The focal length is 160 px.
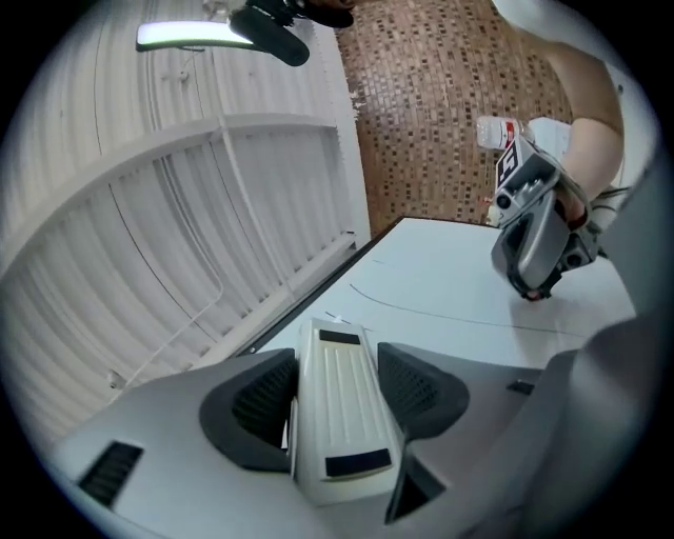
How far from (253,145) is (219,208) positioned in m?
0.680

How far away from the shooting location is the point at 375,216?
6.969 feet

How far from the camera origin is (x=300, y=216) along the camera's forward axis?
1.874m

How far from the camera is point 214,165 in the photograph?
964 millimetres

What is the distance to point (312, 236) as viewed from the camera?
2.104m

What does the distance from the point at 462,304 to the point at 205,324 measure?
1759mm

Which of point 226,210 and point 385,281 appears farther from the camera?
point 226,210

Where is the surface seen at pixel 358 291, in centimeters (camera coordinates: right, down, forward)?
(3.4, 4.0, 24.5)

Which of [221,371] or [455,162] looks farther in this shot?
[455,162]

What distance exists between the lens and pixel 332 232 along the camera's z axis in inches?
95.04

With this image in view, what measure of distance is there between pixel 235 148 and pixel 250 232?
2.560 feet

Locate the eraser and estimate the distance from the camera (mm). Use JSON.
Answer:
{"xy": [340, 405], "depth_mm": 79}

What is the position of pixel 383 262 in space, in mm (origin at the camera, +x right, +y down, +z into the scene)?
(92, -6, 305)

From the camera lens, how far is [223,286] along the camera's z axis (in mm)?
1282

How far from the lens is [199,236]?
1.031 meters

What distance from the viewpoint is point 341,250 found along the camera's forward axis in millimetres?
2384

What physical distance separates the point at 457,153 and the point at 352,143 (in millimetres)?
1181

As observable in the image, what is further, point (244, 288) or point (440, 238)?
point (244, 288)
